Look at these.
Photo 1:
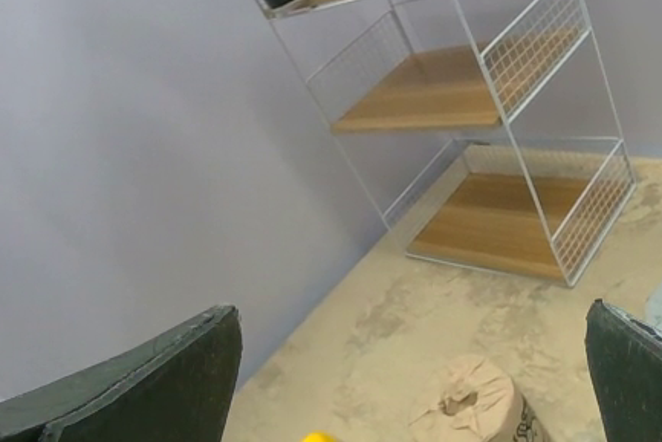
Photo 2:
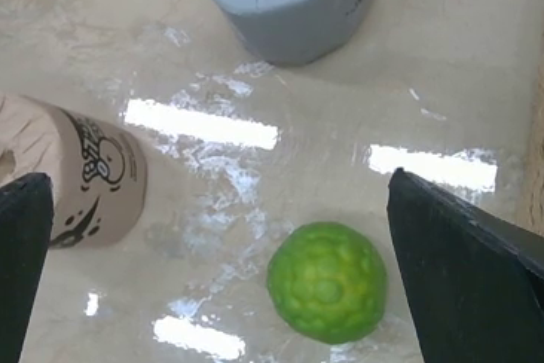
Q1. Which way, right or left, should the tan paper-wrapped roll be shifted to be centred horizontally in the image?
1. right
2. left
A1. 1

